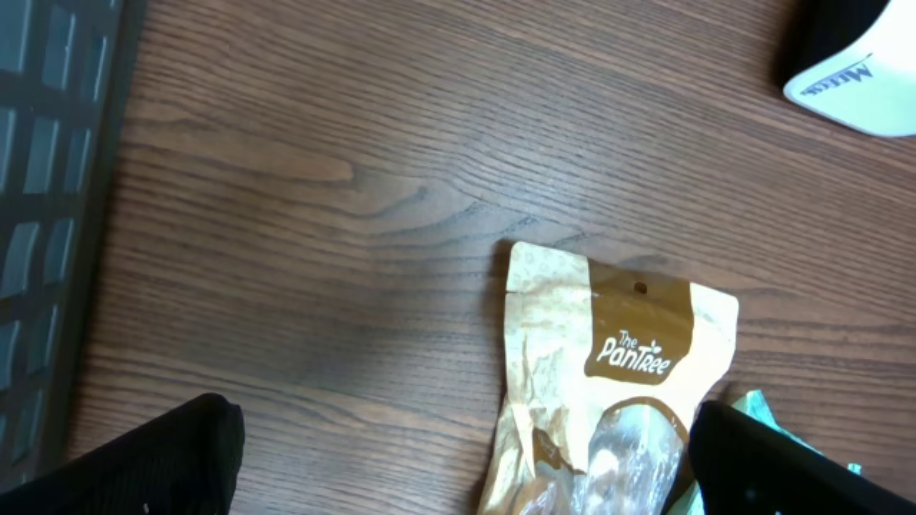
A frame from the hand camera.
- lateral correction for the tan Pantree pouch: Right by 82 millimetres
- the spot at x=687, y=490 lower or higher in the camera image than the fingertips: Lower
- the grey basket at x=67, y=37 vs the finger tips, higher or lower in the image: Higher
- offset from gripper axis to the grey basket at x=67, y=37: Left by 134 millimetres, up by 71 millimetres
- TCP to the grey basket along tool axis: 105 millimetres
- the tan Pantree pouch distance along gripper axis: 124 millimetres
